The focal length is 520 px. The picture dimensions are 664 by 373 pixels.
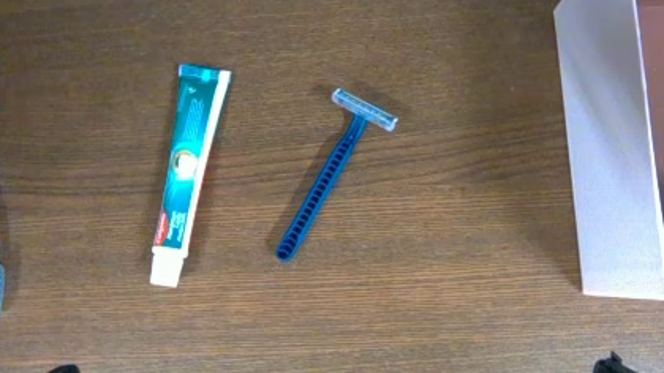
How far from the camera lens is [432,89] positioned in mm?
343

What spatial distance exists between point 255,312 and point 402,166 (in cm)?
13.2

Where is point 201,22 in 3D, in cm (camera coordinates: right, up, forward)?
(-9.0, 11.3, 36.2)

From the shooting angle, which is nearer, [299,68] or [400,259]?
[400,259]

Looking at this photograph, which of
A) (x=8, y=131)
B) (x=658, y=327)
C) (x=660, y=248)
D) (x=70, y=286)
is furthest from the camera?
(x=8, y=131)

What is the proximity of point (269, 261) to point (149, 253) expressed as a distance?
7.9cm

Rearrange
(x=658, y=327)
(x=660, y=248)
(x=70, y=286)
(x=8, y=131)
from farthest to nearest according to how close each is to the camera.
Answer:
(x=8, y=131) → (x=70, y=286) → (x=658, y=327) → (x=660, y=248)

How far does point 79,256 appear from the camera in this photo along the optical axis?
335mm

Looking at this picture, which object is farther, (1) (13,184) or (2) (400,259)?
(1) (13,184)

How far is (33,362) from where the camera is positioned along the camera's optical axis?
32.4 centimetres

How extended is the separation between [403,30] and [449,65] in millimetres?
39

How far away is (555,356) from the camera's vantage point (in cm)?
30.5

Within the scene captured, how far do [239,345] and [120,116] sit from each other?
0.173m

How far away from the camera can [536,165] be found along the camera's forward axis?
329 millimetres

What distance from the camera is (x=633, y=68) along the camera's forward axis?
0.246 meters

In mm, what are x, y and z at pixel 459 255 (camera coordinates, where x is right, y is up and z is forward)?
(80, -43, 321)

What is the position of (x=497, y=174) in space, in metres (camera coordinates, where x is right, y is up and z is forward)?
(0.106, 0.007, 0.329)

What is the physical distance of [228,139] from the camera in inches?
13.56

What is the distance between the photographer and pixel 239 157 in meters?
0.342

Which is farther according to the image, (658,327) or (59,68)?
(59,68)

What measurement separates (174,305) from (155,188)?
0.078 meters

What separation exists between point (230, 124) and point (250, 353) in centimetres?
15.0

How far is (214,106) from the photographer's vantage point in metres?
0.339
